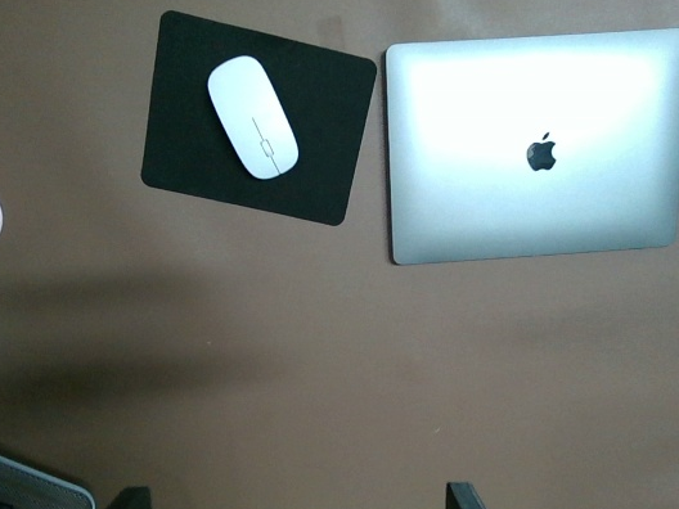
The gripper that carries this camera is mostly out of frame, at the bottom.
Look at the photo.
In image space, the end effector points at the white mouse at [242, 93] after moving up.
Looking through the camera, the white mouse at [242, 93] is about 18 in away.
To reach the white mouse at [242, 93], the hand has to go left.
